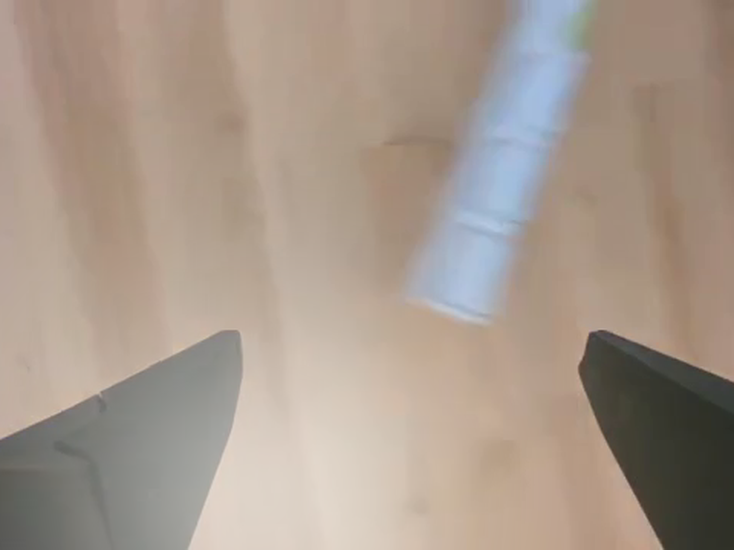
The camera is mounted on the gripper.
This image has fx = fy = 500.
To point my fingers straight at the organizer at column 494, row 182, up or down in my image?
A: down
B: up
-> B: up
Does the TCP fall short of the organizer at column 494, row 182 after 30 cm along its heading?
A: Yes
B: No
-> B: No
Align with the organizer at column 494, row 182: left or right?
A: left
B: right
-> B: right
